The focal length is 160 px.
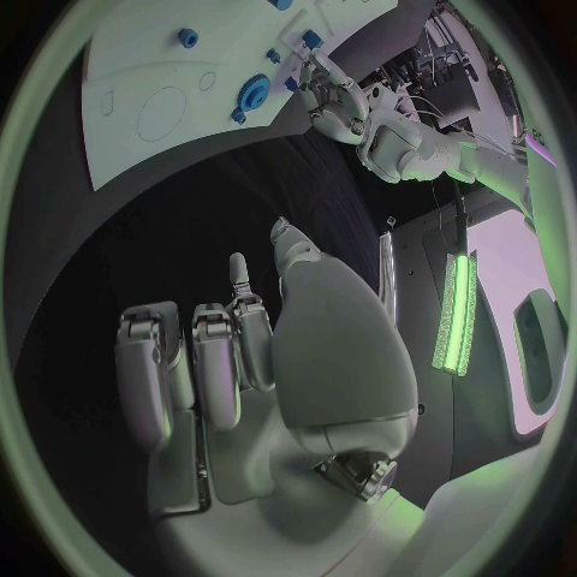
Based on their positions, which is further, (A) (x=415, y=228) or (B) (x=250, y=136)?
(A) (x=415, y=228)

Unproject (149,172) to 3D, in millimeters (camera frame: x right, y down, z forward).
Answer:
(-208, -144, 175)

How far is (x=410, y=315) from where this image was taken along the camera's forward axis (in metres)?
1.528

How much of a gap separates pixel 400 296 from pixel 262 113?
219.0 centimetres

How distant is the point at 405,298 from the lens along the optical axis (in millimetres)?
1696

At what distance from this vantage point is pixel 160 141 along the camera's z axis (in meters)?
0.140

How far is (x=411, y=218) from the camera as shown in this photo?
2399mm

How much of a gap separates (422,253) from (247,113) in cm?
264.4

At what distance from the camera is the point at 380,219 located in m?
2.681

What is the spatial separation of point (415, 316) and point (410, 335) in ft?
0.687

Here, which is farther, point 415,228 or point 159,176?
point 415,228

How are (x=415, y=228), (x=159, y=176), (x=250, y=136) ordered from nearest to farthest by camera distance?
1. (x=159, y=176)
2. (x=250, y=136)
3. (x=415, y=228)

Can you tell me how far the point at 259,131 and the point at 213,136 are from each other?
16.8cm

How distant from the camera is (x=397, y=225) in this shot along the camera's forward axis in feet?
8.543

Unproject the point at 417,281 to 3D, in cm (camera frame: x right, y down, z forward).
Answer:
(172.0, -6.9, 167.5)

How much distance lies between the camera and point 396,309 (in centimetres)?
172.9

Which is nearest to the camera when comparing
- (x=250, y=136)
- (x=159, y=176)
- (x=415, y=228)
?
(x=159, y=176)

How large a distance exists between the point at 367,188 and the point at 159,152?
3136 millimetres

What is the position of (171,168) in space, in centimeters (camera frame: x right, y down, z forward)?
(-19.7, -16.8, 21.4)

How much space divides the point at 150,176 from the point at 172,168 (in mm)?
45

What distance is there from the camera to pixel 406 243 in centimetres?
219.9

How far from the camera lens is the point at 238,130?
283 mm
